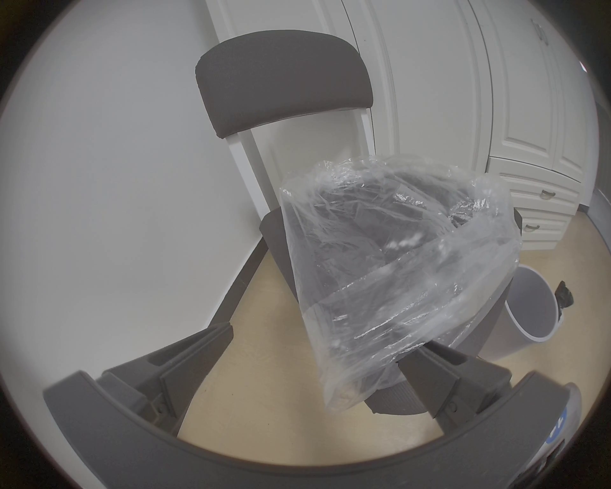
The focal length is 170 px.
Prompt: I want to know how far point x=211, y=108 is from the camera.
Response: Around 20.6 cm.

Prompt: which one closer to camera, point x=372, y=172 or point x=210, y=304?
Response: Point x=372, y=172.

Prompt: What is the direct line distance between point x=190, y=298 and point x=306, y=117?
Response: Around 71.8 cm.

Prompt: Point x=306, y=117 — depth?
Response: Around 43.0 cm.

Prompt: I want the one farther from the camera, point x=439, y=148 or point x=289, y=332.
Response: Point x=289, y=332.

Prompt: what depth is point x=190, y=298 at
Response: Around 50.2 cm.

